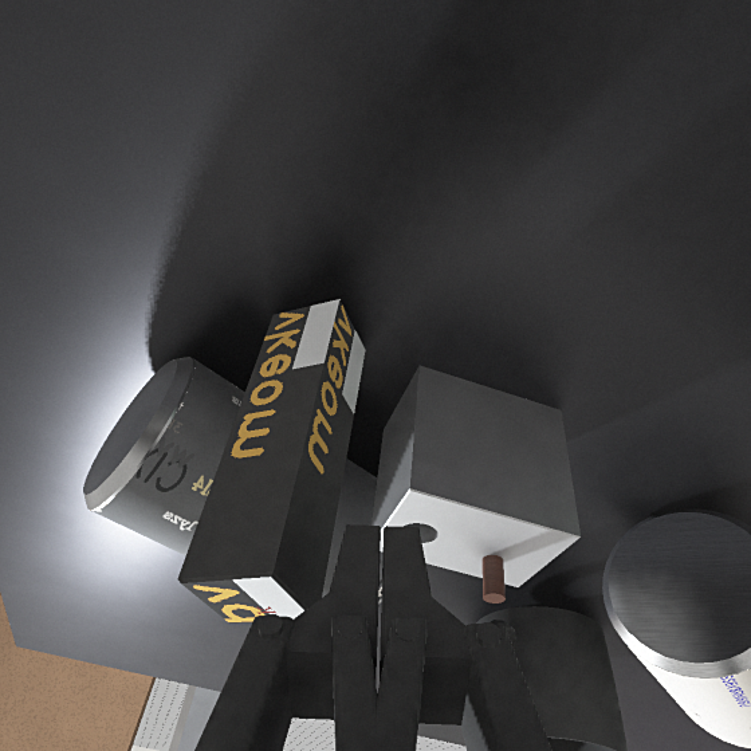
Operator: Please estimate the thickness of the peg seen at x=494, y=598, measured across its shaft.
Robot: 0.8 cm.
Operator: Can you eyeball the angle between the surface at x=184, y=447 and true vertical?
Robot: 30°.
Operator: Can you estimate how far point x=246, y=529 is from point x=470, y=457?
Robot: 8.7 cm.
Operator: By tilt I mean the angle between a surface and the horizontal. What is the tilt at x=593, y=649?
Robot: 87°.
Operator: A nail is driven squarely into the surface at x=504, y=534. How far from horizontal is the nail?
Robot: 90°.
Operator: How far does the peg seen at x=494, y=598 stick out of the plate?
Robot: 1.4 cm.
